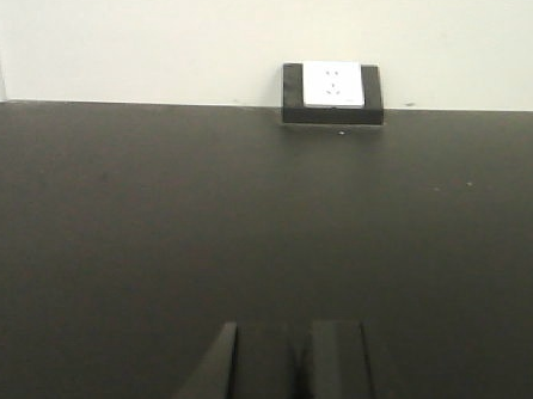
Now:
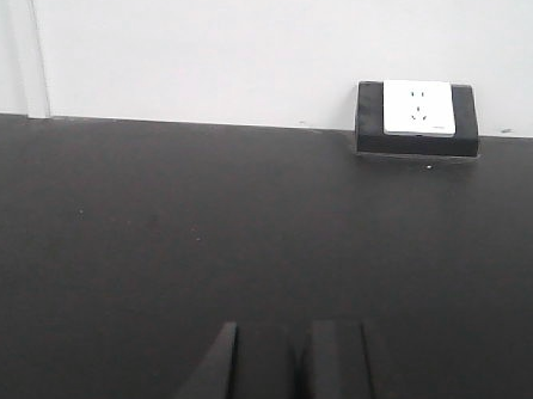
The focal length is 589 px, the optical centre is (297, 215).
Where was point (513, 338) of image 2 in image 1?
[389, 244]
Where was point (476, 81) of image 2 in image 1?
[381, 61]
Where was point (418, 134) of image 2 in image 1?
[333, 106]
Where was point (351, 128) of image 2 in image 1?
[278, 104]
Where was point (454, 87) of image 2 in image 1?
[363, 67]
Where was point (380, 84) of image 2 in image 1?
[300, 65]
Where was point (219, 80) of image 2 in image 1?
[159, 65]
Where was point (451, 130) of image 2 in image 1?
[360, 102]
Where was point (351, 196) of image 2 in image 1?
[275, 155]
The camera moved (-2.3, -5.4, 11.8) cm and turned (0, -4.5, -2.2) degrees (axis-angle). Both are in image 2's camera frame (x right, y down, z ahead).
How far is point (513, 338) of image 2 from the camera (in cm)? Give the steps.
Same point in image 1: (389, 244)
Lens distortion: small
Without the rotation = (389, 244) rotated by (0, 4.5, 2.2) degrees = (436, 249)
Disparity in y = 249 - 338 = -89 px
Pixels from centre = 249 - 215 = 34 px
Depth = (focal length × move down - pixels from centre × move ahead) / disparity = (589 × (-5.4) - 34 × 11.8) / (-89) = (-3180.6 - 401.2) / (-89) = -3581.8 / (-89) = 40.2 cm
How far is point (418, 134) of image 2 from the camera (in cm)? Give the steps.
Same point in image 1: (333, 106)
Lens distortion: small
Without the rotation = (333, 106) rotated by (0, 4.5, 2.2) degrees = (384, 107)
Disparity in x = 384 - 418 = -34 px
Pixels from centre = 384 - 297 = 87 px
Depth = (focal length × move right - pixels from centre × move ahead) / disparity = (589 × (-2.3) - 87 × 11.8) / (-34) = (-1354.7 - 1026.6) / (-34) = -2381.3 / (-34) = 70.0 cm
